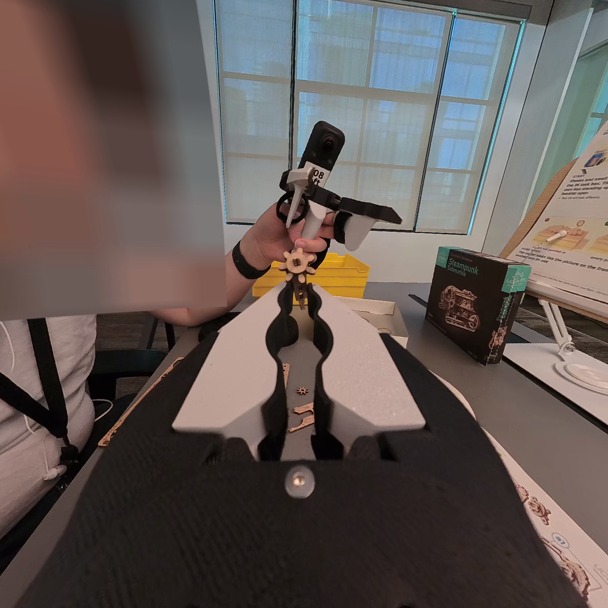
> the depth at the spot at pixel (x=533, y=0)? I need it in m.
2.439 metres
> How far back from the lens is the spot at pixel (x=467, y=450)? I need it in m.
0.059 metres
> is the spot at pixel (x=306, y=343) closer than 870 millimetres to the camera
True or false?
true
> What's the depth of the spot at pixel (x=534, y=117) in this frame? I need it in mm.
2635 millimetres
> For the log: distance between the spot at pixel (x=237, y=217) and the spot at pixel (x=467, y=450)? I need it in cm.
315.4 centimetres
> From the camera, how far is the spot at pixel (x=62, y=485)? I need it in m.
0.329 metres
